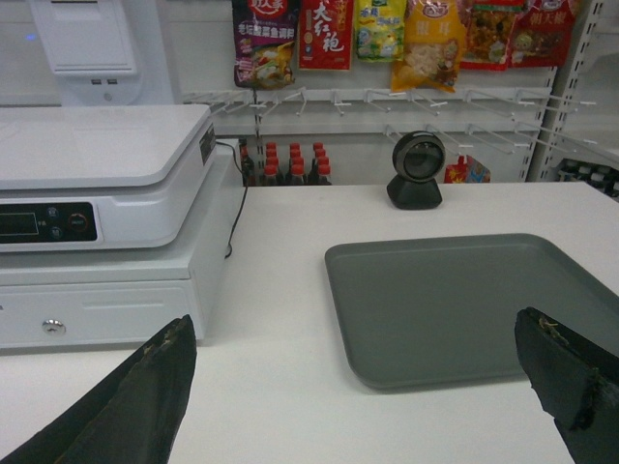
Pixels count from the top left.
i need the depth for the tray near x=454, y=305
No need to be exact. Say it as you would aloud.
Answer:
four hundred eighty-one millimetres
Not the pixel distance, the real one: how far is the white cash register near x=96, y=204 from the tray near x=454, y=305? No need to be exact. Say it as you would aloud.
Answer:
four hundred two millimetres
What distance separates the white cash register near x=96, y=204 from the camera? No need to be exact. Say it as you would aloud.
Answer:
three hundred thirty-eight millimetres
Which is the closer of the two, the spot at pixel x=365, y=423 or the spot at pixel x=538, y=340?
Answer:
the spot at pixel x=538, y=340
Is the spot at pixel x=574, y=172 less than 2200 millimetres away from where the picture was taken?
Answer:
yes
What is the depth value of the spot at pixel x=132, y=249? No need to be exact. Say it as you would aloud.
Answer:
three hundred eighty-four millimetres
